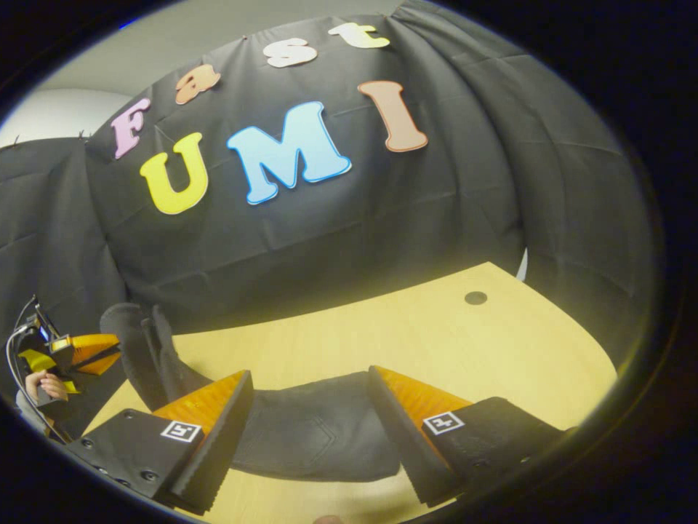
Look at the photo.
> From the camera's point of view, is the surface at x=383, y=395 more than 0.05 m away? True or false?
True
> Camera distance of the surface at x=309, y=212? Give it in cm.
67.5 cm
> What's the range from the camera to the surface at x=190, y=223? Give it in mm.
660 mm
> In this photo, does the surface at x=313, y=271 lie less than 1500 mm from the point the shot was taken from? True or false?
True
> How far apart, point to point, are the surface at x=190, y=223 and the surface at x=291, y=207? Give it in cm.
37.6 cm
